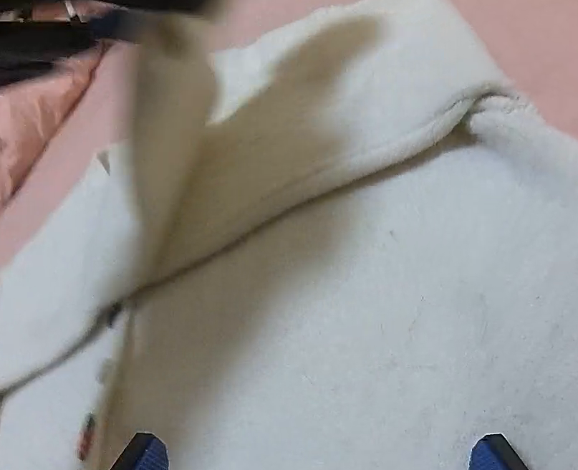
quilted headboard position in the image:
can't see any quilted headboard
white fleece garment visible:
yes
